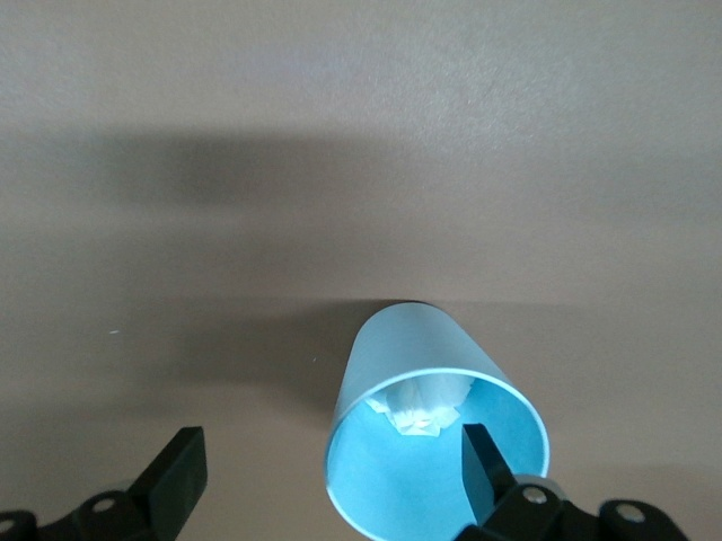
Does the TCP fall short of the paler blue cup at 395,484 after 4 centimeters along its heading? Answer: nope
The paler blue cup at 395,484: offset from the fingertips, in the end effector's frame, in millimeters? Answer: It's 24 millimeters to the right, 31 millimeters down and 15 millimeters forward.
